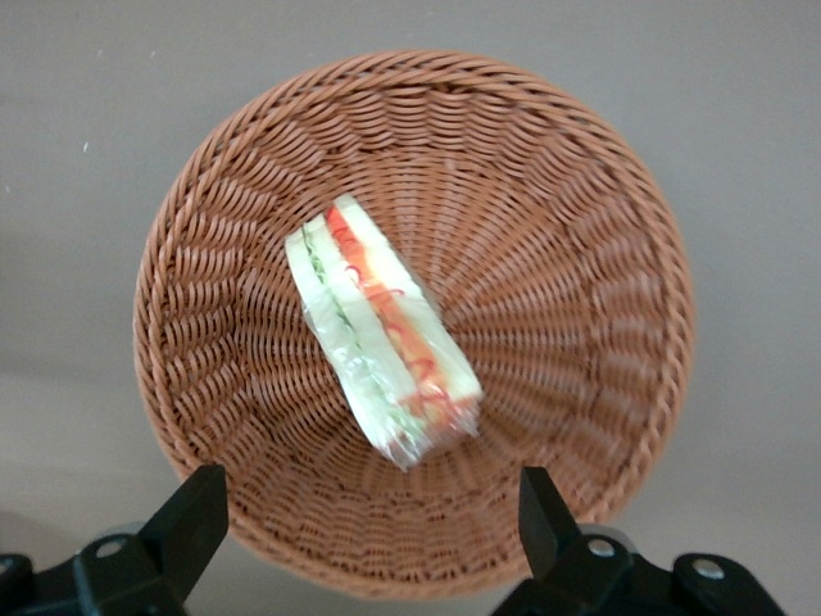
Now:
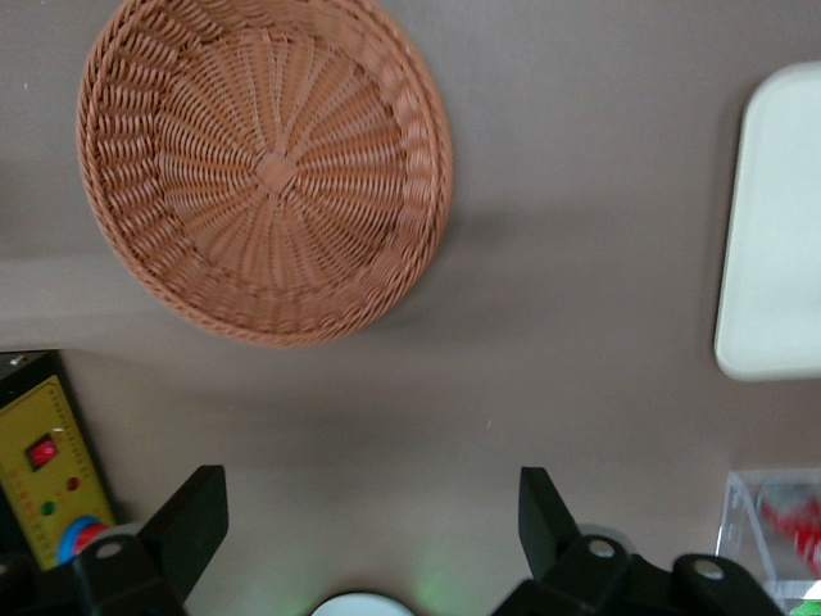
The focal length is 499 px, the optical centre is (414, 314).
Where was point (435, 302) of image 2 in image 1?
hidden
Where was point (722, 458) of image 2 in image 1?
out of view
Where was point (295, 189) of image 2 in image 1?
hidden
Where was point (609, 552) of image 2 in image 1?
on the gripper
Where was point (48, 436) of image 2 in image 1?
out of view
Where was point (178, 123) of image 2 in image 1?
hidden
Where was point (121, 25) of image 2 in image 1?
[273, 104]
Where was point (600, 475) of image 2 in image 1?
out of view
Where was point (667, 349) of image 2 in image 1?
out of view
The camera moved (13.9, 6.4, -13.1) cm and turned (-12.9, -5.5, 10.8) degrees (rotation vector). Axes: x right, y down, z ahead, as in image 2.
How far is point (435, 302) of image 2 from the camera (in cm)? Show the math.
Same point in image 1: hidden, so can't triangulate
Depth by eye ≈ 47.4 cm
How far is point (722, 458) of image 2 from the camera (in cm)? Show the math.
Same point in image 1: out of view, so can't triangulate
Depth by eye ≈ 52.1 cm
